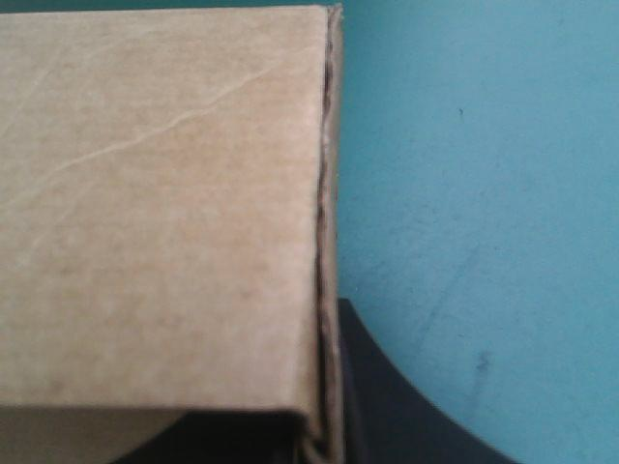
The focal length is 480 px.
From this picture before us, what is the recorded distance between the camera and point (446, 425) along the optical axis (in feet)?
0.23

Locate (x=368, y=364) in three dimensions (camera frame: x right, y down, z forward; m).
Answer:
(0.011, 0.028, 0.088)

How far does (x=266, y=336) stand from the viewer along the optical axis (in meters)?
0.07

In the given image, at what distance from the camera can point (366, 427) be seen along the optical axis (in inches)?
2.68

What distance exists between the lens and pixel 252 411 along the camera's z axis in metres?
0.07

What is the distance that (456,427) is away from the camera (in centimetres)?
6.9

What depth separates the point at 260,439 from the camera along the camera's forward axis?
64 mm

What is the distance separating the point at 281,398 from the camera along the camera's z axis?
70 millimetres

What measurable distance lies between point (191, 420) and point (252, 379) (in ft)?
0.03

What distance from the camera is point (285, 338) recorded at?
74 millimetres

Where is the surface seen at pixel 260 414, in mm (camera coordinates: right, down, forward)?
(-7, 30, 70)

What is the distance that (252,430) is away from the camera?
6.7cm

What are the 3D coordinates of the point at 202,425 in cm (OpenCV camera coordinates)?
(-1.5, 3.0, 6.8)
